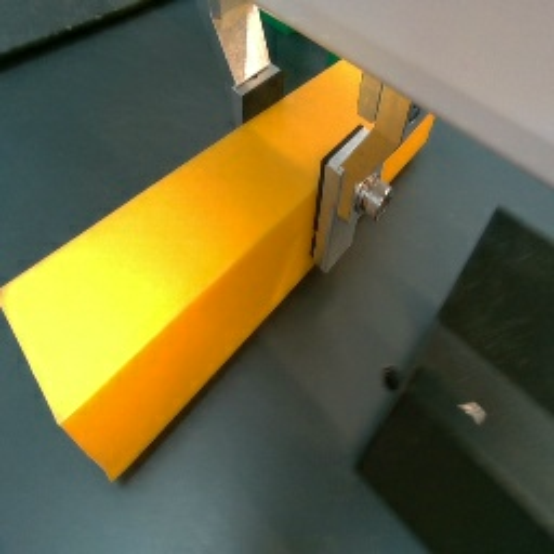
How far back from the lens is the spot at pixel [459, 505] (cm)? Number only.
8.1
Is the distance from the camera to the spot at pixel [464, 291] greater than the distance to the spot at pixel [368, 148]? Return a boolean.
True
Could you check if the spot at pixel [22, 427] is closer to the camera than 20cm? Return a boolean.
True
